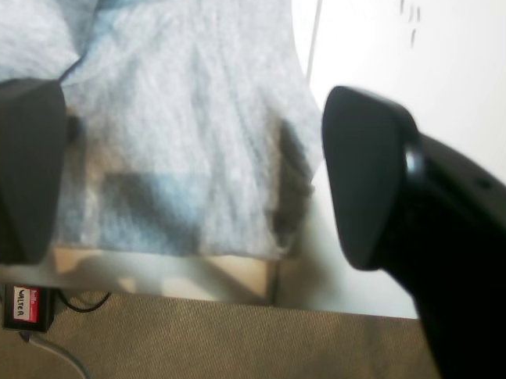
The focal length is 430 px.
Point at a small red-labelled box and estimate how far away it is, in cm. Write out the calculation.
Pixel: (27, 302)
Edge pixels: (3, 306), (52, 310)
Size in pixels = √((52 − 3)² + (310 − 306)²) = 49 px
True size ≈ 10.3 cm
Distance = focal length × true size / size in pixels = 430 × 10.3 / 49 = 90.4 cm
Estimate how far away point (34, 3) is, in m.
0.14
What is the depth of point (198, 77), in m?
0.15
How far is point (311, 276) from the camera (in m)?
0.18
